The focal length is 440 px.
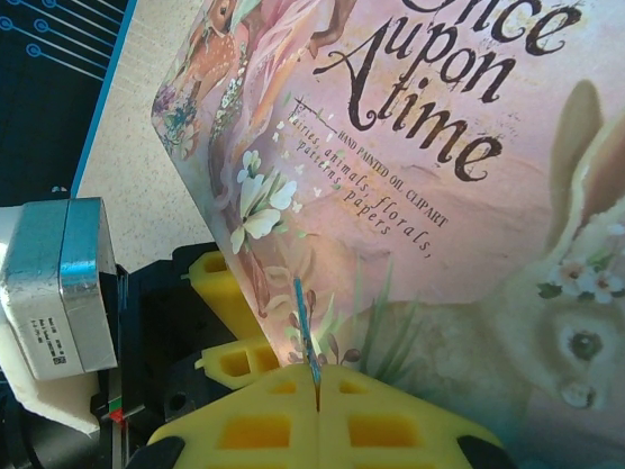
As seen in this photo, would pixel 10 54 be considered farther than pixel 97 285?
Yes

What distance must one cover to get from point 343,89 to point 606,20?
0.061 meters

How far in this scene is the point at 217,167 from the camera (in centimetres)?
16.6

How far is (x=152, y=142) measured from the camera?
1.477ft

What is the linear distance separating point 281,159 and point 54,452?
13.8 cm

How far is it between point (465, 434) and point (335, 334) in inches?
1.90

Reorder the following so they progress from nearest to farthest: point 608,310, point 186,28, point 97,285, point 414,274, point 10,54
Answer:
point 608,310 → point 414,274 → point 97,285 → point 186,28 → point 10,54

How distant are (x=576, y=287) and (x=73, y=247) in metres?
0.120

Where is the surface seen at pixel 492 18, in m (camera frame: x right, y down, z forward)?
(0.037, -0.044, 0.087)

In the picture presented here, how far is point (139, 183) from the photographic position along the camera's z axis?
0.450 meters

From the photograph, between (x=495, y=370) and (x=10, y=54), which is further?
(x=10, y=54)

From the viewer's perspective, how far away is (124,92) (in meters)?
0.558

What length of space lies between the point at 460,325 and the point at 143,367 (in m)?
0.119

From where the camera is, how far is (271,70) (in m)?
0.146

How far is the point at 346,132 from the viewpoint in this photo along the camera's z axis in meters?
0.113

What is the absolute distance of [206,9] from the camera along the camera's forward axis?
0.205m

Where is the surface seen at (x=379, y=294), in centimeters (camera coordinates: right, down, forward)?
(1.5, 1.3, 9.7)

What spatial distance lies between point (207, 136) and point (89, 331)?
3.44 inches

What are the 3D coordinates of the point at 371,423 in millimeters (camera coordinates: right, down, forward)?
(10, 31, 73)

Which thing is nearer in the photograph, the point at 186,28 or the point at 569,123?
the point at 569,123

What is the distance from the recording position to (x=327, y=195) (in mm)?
114

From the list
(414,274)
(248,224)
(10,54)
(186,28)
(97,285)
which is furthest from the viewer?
(10,54)

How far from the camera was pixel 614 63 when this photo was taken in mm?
71
